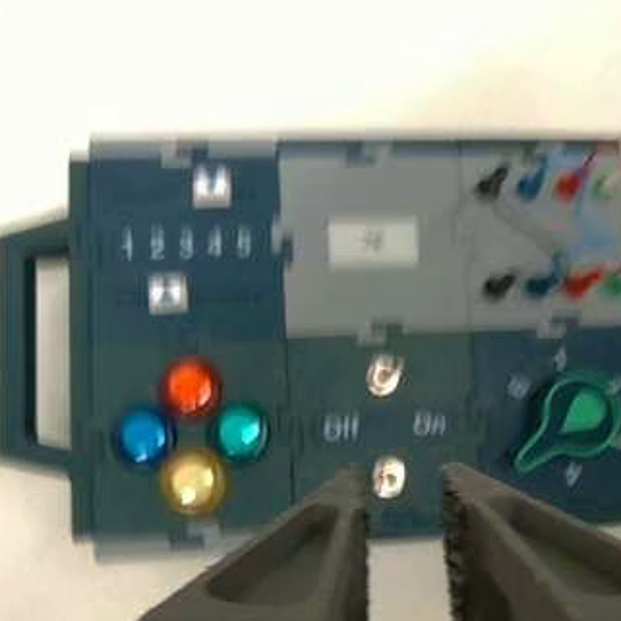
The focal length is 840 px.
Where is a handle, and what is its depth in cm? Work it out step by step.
Location: (39, 242)
Endpoints: (32, 229), (32, 463)
Apparent size = 463 - 229 = 234 px
Actual size: about 11.9 cm
Depth = focal length * actual size / apparent size = 840 * 11.9 / 234 = 42.7 cm
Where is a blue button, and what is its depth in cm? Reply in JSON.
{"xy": [142, 426], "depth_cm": 41.6}
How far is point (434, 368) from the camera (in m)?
0.449
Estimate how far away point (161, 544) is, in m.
0.419
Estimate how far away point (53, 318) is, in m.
0.506
